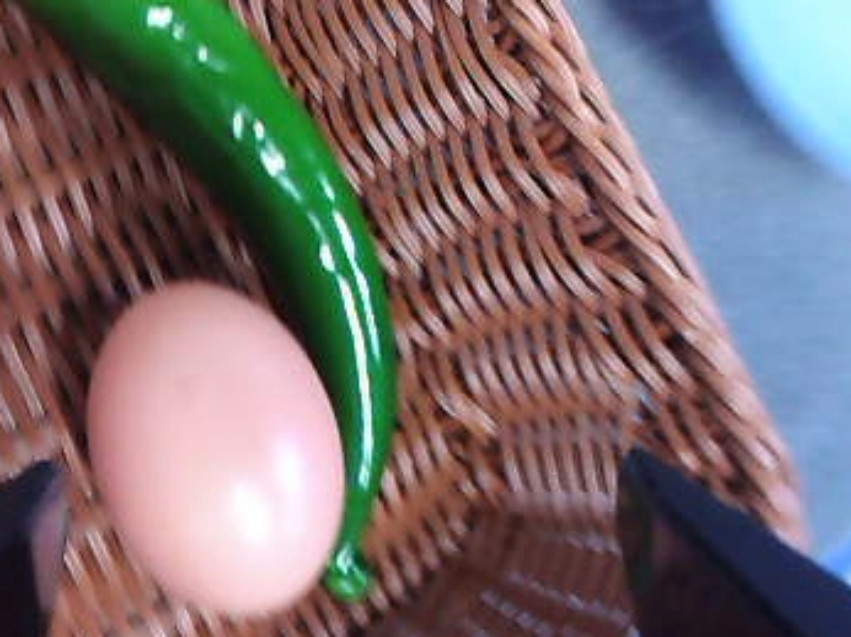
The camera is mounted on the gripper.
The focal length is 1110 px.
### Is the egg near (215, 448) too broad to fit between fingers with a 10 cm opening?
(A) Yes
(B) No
(B)

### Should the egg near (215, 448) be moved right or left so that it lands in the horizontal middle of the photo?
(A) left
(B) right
(B)

